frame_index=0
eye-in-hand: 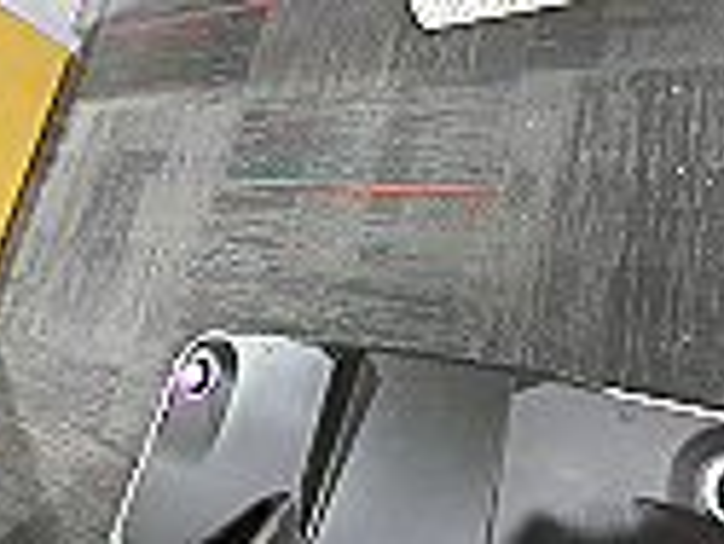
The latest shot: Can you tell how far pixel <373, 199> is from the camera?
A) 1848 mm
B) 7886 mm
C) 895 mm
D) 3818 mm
C
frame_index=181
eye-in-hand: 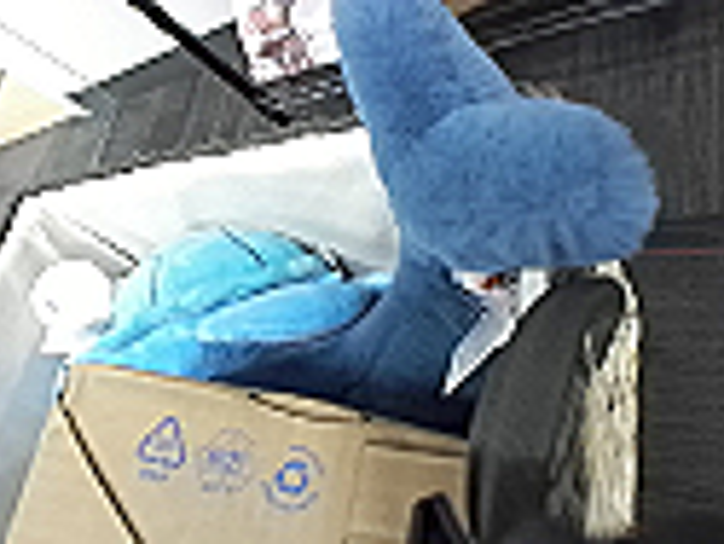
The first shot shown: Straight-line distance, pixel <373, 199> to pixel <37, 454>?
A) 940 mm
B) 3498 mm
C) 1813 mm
A
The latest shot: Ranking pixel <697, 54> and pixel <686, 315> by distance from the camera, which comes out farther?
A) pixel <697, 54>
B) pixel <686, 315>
A
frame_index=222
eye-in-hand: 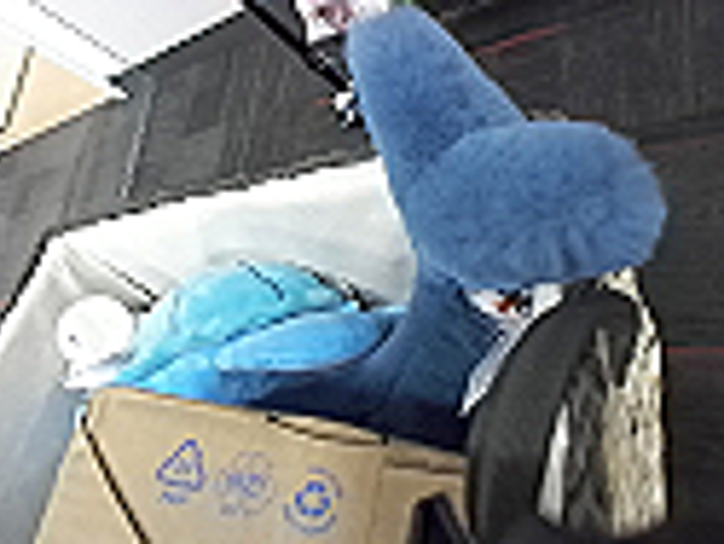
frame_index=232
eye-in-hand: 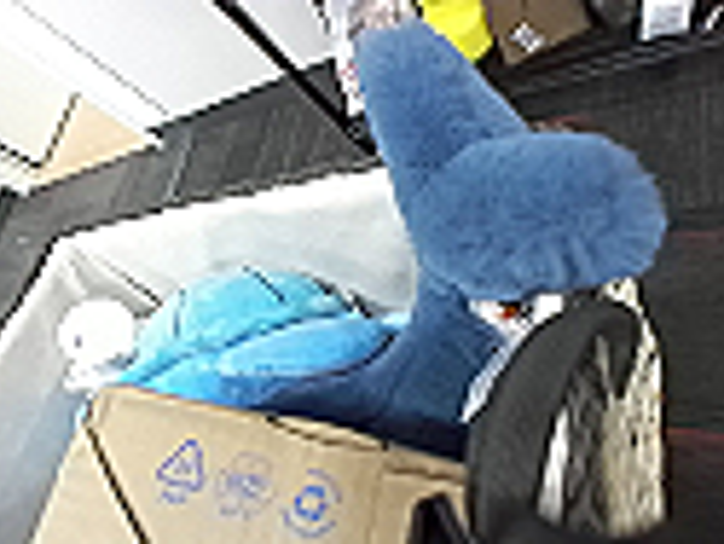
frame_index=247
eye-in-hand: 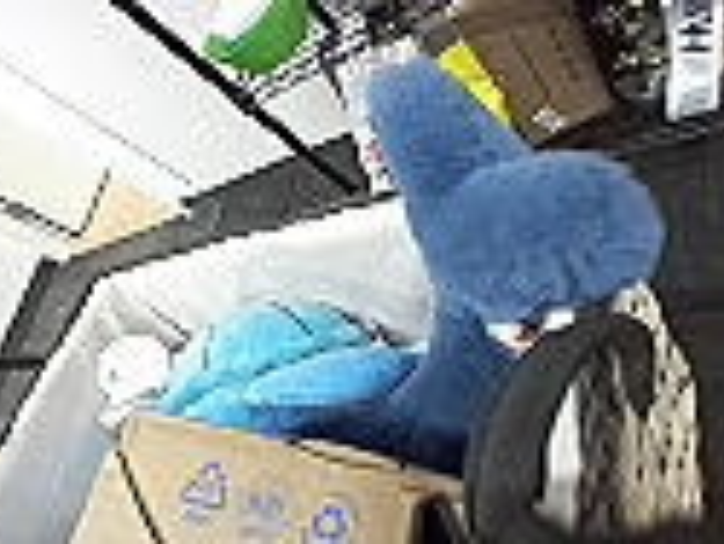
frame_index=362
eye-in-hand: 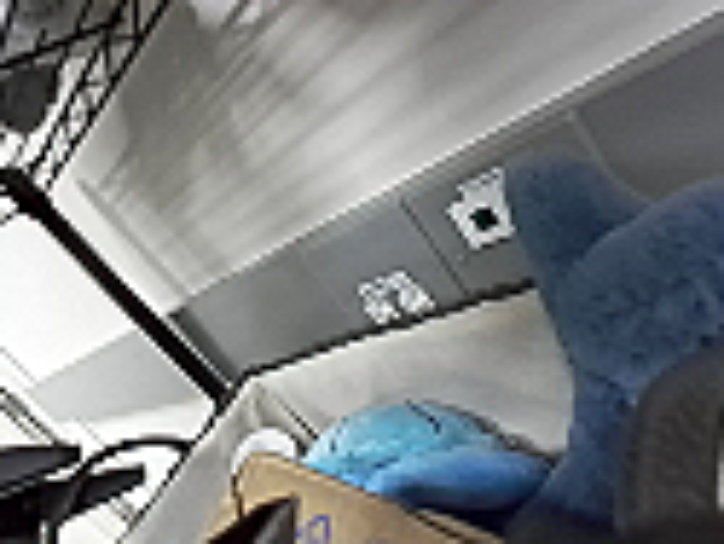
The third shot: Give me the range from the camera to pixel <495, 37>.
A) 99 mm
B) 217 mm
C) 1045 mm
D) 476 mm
C
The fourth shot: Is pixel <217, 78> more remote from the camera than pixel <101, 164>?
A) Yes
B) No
B
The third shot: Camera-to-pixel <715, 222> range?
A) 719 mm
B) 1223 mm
A
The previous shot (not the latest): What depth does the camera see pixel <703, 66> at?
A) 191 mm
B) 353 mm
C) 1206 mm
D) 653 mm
D
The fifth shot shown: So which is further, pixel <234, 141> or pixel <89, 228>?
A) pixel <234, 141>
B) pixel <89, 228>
B
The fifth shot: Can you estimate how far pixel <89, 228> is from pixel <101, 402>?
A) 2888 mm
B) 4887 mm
A
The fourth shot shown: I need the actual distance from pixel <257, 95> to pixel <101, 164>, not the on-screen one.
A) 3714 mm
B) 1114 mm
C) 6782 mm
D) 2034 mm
B
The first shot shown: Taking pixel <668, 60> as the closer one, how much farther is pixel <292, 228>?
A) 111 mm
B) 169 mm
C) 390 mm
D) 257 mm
D
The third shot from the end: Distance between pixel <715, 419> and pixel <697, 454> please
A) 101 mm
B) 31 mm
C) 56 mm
C
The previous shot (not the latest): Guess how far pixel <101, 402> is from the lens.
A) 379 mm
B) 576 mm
A
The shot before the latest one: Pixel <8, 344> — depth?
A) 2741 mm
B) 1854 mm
A
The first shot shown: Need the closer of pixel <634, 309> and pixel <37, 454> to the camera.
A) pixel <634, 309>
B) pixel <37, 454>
A
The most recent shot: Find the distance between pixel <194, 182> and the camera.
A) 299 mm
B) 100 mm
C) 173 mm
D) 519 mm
D
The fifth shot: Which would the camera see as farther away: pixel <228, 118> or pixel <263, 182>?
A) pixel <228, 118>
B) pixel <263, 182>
B
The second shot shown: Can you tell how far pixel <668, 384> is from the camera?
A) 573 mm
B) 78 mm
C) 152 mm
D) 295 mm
A
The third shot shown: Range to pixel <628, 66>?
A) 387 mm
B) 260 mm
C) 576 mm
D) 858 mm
D
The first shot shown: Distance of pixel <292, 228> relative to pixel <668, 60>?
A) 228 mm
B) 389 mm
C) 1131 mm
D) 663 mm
D
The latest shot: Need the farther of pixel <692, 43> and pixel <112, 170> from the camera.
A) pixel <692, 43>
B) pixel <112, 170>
B
